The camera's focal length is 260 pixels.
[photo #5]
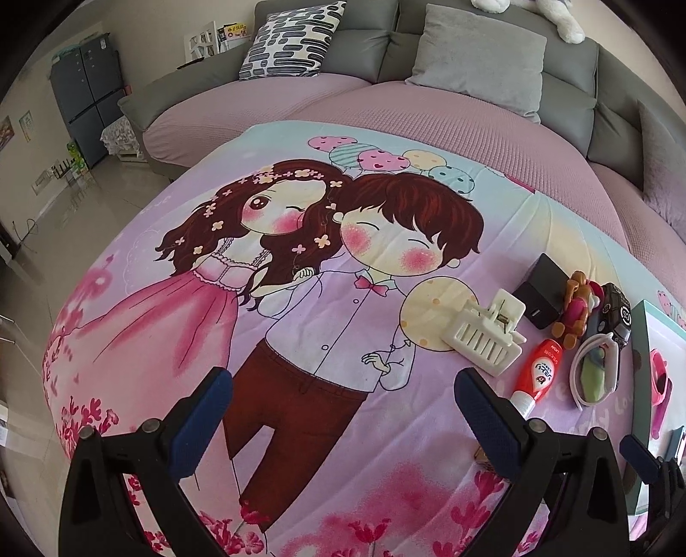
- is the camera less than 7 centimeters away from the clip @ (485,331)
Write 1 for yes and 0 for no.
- 0
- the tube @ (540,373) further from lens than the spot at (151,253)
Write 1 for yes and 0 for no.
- 0
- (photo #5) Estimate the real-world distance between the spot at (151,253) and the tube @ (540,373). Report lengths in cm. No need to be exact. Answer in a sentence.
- The estimated distance from the tube @ (540,373) to the spot at (151,253) is 36 centimeters.
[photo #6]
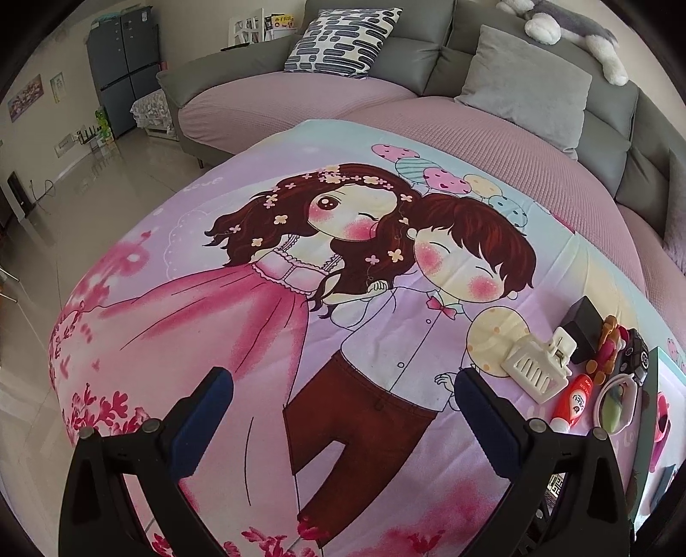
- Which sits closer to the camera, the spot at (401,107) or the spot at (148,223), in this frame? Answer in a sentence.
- Depth-wise, of the spot at (401,107) and the spot at (148,223), the nearer is the spot at (148,223).
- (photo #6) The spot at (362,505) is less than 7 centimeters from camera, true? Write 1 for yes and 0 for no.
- 0
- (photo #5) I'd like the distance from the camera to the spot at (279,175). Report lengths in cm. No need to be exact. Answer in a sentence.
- From where the picture was taken, the spot at (279,175) is about 27 centimeters away.
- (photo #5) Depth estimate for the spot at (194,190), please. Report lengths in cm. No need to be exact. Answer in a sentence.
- The distance from the camera to the spot at (194,190) comes out to 27 centimeters.
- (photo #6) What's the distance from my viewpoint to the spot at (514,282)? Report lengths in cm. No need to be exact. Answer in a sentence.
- As far as I can tell, the spot at (514,282) is 20 centimeters from the camera.
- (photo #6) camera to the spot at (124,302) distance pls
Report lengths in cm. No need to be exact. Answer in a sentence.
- Along the camera's viewing axis, the spot at (124,302) is 18 centimeters out.
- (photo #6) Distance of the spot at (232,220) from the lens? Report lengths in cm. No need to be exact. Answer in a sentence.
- The spot at (232,220) is at a depth of 23 centimeters.
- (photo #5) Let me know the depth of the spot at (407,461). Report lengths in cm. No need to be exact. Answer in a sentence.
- Along the camera's viewing axis, the spot at (407,461) is 13 centimeters out.
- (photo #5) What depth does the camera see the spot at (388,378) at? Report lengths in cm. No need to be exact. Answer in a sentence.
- The spot at (388,378) lies at roughly 16 centimeters from the camera.
